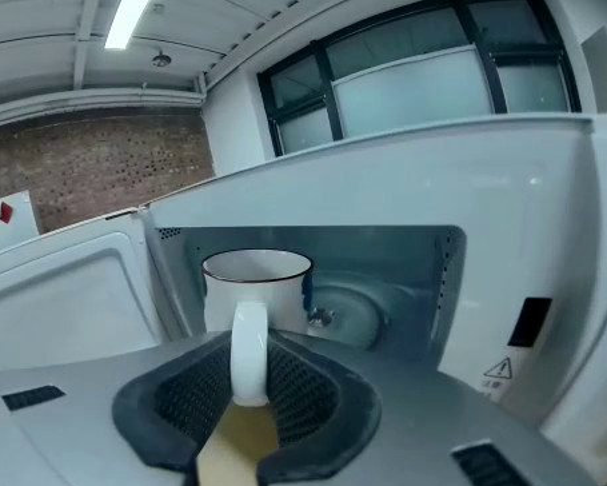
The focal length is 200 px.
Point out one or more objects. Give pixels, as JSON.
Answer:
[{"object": "open door", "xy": [42, 295]}, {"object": "white enamel cup", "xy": [256, 283]}, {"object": "turntable", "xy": [355, 319]}, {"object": "microwave", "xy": [575, 214]}]

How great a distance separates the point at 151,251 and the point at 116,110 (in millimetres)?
3161

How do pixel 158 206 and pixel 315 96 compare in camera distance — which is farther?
pixel 315 96

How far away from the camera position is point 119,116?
5.455ft

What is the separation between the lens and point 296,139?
2.603m

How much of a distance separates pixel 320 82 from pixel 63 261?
2903mm

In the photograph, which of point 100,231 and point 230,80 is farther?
point 230,80

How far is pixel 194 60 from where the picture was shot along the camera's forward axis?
6.064ft

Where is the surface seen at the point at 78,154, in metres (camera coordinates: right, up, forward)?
(-2.607, 1.062, 1.306)

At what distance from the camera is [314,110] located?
2329 mm

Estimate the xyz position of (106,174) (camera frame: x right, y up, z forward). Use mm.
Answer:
(-2411, 859, 1657)

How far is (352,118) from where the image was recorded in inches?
85.32

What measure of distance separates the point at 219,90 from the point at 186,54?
801mm

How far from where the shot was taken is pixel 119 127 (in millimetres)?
1694

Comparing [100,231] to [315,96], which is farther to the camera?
[315,96]

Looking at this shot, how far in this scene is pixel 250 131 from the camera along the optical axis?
8.225ft

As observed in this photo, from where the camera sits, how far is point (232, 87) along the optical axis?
231.9cm

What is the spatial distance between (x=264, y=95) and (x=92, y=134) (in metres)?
2.440
